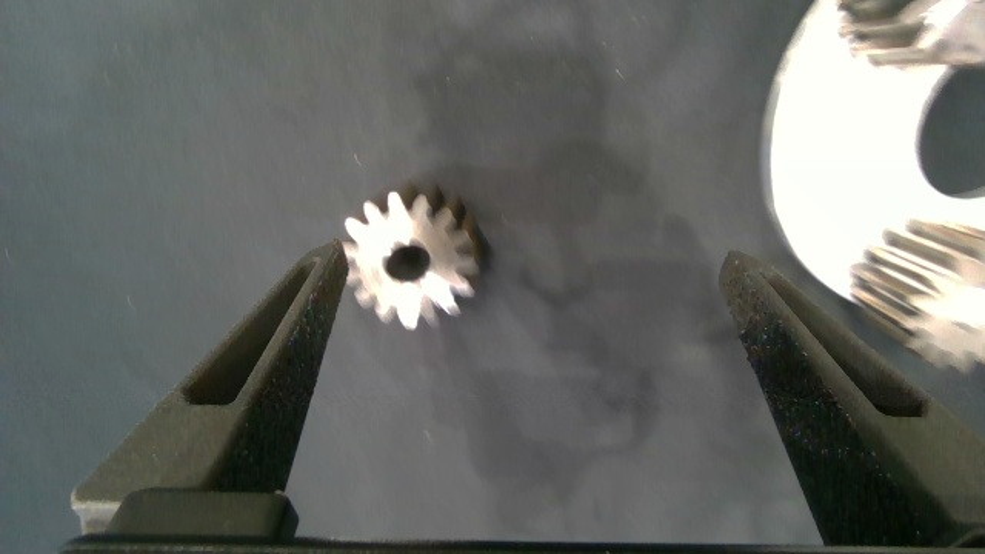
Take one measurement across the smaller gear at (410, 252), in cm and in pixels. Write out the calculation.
Real size ≈ 4.9 cm
Opposite edges: (410, 188), (410, 328)
Apparent size = 328 - 188 = 140 px
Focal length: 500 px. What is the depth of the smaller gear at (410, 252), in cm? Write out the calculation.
Distance = focal length * real size / apparent size = 500 * 4.9 / 140 = 17.5 cm
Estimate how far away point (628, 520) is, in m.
0.227
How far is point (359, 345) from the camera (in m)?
0.197
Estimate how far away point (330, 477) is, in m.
0.220
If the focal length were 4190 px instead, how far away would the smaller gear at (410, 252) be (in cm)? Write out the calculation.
Distance = focal length * real size / apparent size = 4190 * 4.9 / 140 = 146.7 cm
